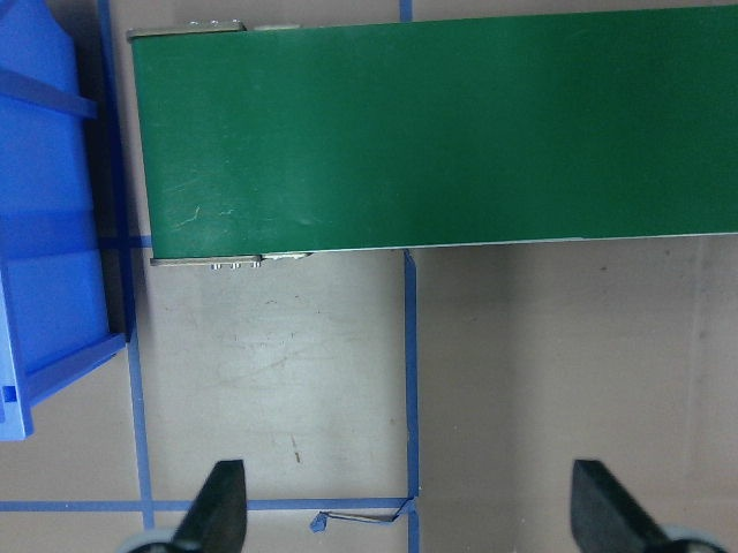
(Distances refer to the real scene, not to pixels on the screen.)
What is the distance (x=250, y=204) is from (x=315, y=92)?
0.289ft

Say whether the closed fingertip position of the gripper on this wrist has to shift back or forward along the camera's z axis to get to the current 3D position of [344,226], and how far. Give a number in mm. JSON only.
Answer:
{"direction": "forward", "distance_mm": 213}

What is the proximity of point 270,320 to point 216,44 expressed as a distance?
0.216 meters

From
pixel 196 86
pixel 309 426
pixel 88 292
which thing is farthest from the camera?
pixel 309 426

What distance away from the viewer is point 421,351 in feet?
1.492

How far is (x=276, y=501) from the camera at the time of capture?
0.475m

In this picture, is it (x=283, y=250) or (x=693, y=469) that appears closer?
(x=283, y=250)

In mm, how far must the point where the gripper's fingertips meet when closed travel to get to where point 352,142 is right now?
258

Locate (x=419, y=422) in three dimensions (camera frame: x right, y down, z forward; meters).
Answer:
(0.041, 0.125, 0.463)

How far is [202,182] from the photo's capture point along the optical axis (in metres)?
0.371

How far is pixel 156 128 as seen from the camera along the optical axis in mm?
366

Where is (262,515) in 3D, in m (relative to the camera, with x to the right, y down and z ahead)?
(-0.098, 0.212, 0.478)

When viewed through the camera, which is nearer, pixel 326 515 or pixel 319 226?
pixel 319 226

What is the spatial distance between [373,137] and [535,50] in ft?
0.402

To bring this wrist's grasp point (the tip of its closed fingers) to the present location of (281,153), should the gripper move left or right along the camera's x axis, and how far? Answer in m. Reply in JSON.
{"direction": "left", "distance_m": 0.075}

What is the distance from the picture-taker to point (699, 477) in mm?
467

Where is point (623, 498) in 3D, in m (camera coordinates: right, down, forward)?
(0.057, 0.050, 0.122)

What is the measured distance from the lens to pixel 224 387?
0.462 m

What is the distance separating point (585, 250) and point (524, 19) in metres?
0.188

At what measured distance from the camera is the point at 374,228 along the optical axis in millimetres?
373

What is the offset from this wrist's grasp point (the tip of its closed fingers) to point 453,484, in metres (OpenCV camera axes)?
(0.059, 0.124, 0.311)

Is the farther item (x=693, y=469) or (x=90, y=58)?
(x=693, y=469)

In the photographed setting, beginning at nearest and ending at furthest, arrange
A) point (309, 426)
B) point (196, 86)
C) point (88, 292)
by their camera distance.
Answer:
point (196, 86), point (88, 292), point (309, 426)

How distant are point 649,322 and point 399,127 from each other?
0.882ft

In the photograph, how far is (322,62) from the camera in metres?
0.360

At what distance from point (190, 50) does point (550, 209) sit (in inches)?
10.51

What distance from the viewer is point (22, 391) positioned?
0.324m
